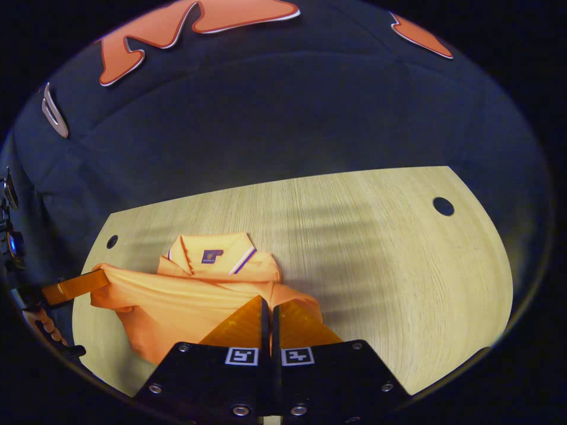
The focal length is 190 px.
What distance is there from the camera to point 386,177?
374 millimetres

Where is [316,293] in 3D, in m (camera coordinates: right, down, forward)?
(0.046, 0.122, 0.230)

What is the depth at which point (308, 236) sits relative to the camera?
302mm

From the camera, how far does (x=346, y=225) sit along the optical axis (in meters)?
0.305

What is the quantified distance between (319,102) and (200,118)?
201 mm

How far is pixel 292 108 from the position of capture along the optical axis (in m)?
0.265

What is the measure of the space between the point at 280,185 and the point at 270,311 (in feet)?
1.076

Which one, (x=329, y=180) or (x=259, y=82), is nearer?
(x=259, y=82)

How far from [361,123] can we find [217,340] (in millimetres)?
378

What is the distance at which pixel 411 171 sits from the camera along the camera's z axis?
0.374 meters

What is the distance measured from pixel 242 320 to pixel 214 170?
354 millimetres

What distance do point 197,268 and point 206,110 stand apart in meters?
0.303

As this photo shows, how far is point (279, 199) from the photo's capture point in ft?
1.239

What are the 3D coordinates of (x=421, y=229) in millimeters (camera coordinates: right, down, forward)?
(242, 31, 264)

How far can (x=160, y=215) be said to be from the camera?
412 mm

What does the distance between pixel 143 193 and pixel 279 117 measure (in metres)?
0.414

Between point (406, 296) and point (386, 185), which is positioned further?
point (386, 185)

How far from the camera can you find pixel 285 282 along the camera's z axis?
0.249m

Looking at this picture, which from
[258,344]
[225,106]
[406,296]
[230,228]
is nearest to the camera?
[258,344]

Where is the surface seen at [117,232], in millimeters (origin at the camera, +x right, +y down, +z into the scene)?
(-489, 65, 398)

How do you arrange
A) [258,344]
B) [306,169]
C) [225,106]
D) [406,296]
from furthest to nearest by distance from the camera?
[306,169]
[225,106]
[406,296]
[258,344]

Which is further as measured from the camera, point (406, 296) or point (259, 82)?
point (259, 82)

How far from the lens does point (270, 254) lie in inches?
11.10
